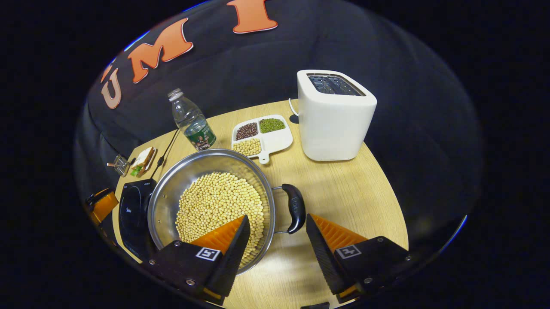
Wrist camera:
> Which one is farther, camera-wise: the spot at pixel (331,245) or the spot at pixel (169,203)?
The spot at pixel (169,203).
> How much distance separates the camera from the spot at pixel (167,165)?
35.7 cm.
> Guess how far the spot at pixel (198,125) is from the lens.
24.6 cm.
> Compute the depth of the spot at pixel (249,104) in camera coordinates.
49.5 cm.
> How far into the scene is the spot at pixel (293,111), counting from the camera?
41.8 cm.
> How far does the camera sit from the spot at pixel (254,211)?
22.4 cm.
